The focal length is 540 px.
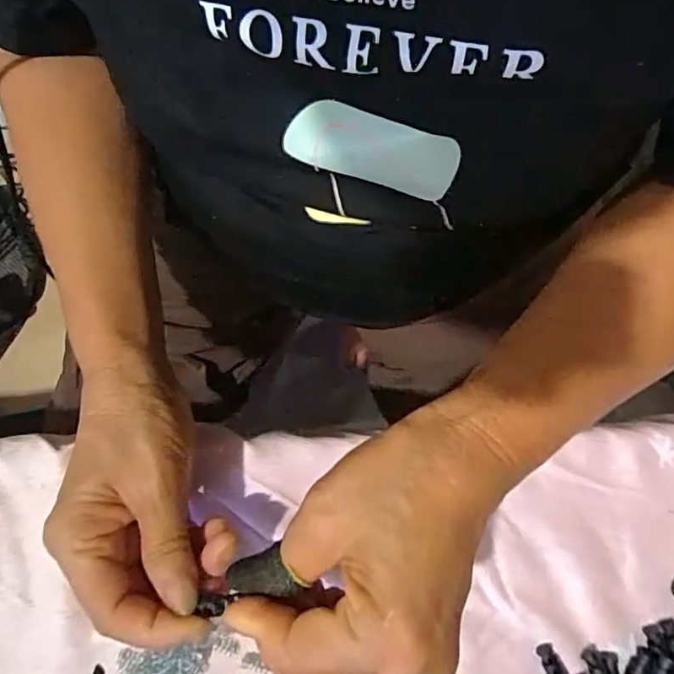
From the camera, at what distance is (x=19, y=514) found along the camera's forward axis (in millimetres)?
306

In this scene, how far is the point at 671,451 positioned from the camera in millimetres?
348

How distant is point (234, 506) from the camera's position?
0.319 meters

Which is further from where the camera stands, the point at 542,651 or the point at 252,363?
the point at 252,363

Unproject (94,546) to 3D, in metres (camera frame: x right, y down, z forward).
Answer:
(-0.110, 0.091, 0.247)

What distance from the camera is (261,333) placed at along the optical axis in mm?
465

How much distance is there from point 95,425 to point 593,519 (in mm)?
282

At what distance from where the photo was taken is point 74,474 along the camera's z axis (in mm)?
257

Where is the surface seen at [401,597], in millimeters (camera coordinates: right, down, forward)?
(20, 88, 206)

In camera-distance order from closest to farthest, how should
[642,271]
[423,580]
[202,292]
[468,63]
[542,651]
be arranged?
[468,63]
[423,580]
[642,271]
[542,651]
[202,292]

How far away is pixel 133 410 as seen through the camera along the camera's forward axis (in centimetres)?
26.3

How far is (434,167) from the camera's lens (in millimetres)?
235

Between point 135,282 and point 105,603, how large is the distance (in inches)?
6.07

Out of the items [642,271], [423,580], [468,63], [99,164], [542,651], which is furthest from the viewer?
[542,651]

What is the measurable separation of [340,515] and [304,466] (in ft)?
0.332

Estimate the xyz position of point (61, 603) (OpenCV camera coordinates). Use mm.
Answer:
(-153, 142, 305)

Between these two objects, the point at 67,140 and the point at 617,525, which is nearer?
the point at 67,140

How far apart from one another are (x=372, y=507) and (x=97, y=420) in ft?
0.455

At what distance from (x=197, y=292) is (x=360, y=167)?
229 mm

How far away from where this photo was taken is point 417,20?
0.580 feet

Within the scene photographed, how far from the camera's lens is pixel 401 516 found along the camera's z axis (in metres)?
0.217

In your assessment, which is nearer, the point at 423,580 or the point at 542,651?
the point at 423,580

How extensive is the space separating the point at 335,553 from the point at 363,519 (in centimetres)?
1.9
